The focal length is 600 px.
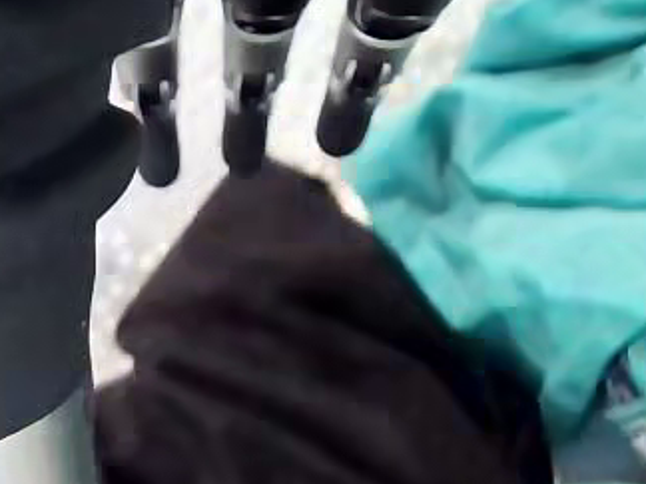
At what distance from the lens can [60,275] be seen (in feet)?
0.190

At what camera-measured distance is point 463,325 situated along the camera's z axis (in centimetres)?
19.6

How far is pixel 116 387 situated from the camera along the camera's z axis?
0.195 meters

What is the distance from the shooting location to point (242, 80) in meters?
0.131

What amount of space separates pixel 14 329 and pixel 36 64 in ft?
0.086

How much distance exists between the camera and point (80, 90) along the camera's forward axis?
0.172 ft

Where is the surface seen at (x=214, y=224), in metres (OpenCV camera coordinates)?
(-0.037, -0.006, 0.203)

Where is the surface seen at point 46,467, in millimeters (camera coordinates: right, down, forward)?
(-31, 26, 66)

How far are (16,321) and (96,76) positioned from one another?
25 millimetres

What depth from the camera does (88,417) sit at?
71 millimetres

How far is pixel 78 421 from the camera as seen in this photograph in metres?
0.069

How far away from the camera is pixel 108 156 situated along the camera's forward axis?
0.057 meters

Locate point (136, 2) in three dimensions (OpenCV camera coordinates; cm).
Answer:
(-1.7, -2.2, 5.3)

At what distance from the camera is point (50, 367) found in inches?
2.40
